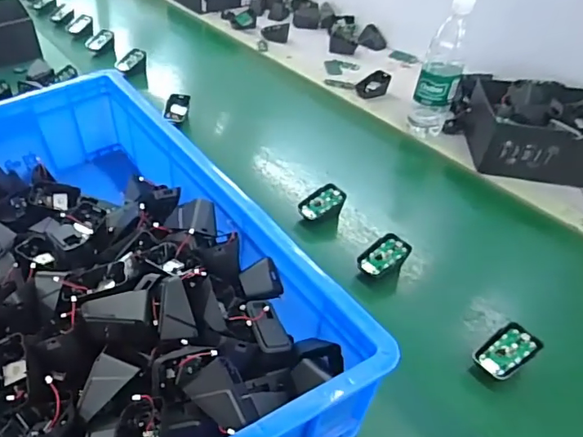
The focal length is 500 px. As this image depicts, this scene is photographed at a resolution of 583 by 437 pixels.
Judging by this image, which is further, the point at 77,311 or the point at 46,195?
the point at 46,195

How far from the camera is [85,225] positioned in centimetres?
63.9

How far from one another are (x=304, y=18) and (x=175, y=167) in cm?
90.5

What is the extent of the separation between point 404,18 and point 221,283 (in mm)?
1042

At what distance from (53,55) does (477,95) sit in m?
0.982

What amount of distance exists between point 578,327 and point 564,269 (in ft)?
0.282

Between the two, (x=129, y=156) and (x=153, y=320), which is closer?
(x=153, y=320)

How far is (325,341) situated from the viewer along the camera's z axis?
486 millimetres

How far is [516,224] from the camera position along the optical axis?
855 millimetres

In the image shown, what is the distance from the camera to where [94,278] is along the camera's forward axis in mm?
513

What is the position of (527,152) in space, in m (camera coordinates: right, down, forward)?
(0.374, -0.099, 0.906)

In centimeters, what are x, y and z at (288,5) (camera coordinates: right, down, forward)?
(-2.4, -58.4, 150.2)

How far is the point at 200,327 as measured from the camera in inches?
18.65

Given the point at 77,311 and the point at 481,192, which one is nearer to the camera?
the point at 77,311

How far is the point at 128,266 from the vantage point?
1.809 ft

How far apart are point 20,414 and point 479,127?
84.7cm

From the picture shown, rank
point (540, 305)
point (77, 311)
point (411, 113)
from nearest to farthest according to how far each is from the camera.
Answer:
point (77, 311)
point (540, 305)
point (411, 113)

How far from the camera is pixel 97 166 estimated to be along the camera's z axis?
0.847 metres

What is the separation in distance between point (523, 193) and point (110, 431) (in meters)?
0.780

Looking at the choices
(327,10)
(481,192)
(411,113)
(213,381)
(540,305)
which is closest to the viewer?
(213,381)

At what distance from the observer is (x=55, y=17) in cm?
132.1

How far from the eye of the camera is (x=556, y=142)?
88.8cm

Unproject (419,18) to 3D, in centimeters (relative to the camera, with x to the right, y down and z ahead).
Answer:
(28.7, -46.3, 132.2)
